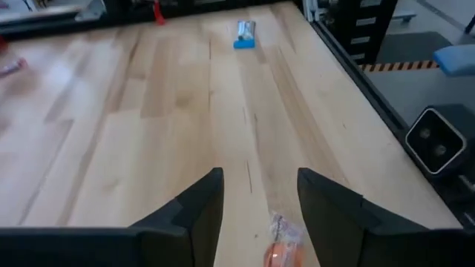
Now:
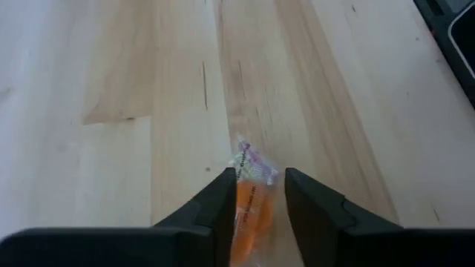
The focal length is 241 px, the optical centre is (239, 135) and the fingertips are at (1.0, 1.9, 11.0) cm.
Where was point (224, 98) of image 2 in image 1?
[263, 185]
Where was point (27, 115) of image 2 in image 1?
[127, 199]
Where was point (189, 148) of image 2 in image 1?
[242, 221]
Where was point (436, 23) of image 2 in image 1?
[399, 134]
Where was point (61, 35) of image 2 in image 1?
[151, 146]
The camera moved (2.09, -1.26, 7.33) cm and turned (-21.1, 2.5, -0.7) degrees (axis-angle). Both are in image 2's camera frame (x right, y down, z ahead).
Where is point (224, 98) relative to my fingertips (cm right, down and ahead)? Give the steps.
In image 1: (263, 185)
Lens distortion: small
With the camera's turn undone = (263, 185) rotated by (21.1, -2.5, 0.7) degrees = (252, 95)
Parallax in x = 252 − 224 = 28 px
Pixels from centre = 252 − 239 = 13 px
Depth = (focal length × move right − pixels from centre × move ahead) ÷ parallax = (241 × 2.09 − 13 × 7.33) ÷ 28 = (503.69 − 95.29) ÷ 28 = 408.4 ÷ 28 = 14.6 cm
Right of the camera = (x − centre x) × depth ÷ focal length = (224 − 239) × 14.6 ÷ 241 = -0.9 cm
Down from the camera = (y − centre y) × depth ÷ focal length = (98 − 135) × 14.6 ÷ 241 = -2.2 cm
Offset = (right, down, depth) − fingertips = (-0.9, -2.2, 14.6) − (1.0, 1.9, 11.0) = (-1.9, -4.1, 3.6) cm
Is that point where the fingertips would close? no
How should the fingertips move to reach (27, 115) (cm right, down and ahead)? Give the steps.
In image 1: (127, 199)
Lens distortion: small
With the camera's turn undone = (127, 199) rotated by (21.1, -2.5, 0.7) degrees = (117, 108)
Parallax in x = 117 − 27 = 90 px
Pixels from centre = 117 − 239 = -122 px
Depth = (focal length × move right − pixels from centre × move ahead) ÷ parallax = (241 × 2.09 − (-122) × 7.33) ÷ 90 = (503.69 − (-894.26)) ÷ 90 = 1397.95 ÷ 90 = 15.5 cm
Right of the camera ≈ -13.8 cm
Down from the camera ≈ -1.3 cm
Offset = (right, down, depth) − fingertips = (-13.8, -1.3, 15.5) − (1.0, 1.9, 11.0) = (-14.8, -3.2, 4.5) cm
Is that point where the fingertips would close? no
